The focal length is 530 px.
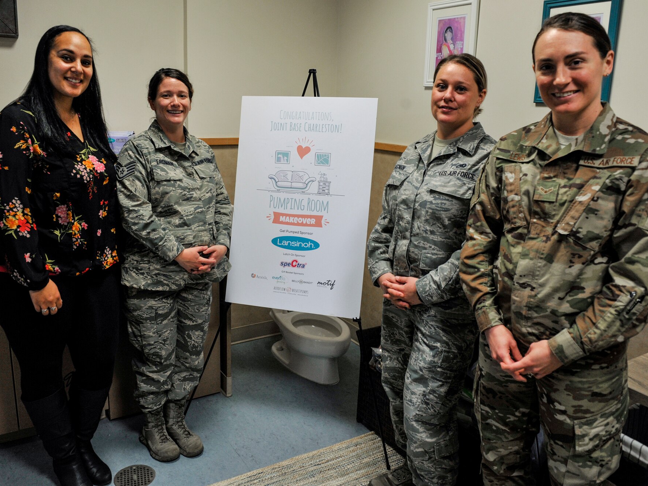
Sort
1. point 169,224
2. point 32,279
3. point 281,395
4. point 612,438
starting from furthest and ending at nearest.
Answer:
1. point 281,395
2. point 169,224
3. point 32,279
4. point 612,438

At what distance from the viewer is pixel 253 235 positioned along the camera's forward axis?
7.57ft

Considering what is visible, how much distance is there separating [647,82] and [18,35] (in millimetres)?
2574

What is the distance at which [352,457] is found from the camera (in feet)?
7.24

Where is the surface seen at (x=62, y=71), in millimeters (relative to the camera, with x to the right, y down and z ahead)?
(-832, -544, 1685)

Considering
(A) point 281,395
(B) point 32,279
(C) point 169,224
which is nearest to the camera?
(B) point 32,279

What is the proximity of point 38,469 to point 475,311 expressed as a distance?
1805mm

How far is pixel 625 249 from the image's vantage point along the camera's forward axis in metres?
1.18

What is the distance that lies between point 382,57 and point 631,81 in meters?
1.42

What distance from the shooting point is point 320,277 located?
2.24m

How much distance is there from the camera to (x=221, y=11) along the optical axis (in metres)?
2.89

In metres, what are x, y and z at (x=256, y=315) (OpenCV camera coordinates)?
(-0.43, 0.46, 3.36)

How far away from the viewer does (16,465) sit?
2096 millimetres

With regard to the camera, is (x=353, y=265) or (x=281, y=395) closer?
(x=353, y=265)

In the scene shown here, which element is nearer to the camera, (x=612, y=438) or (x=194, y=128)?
(x=612, y=438)

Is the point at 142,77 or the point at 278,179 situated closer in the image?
the point at 278,179

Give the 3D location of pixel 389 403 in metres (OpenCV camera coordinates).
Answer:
(0.27, 0.68, 2.24)

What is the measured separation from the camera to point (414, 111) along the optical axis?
9.06 ft

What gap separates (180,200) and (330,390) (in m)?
1.31

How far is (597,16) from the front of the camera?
190cm

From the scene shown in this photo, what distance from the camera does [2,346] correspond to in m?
2.08

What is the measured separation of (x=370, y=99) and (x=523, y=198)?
1.01 meters

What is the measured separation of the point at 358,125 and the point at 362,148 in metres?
0.10
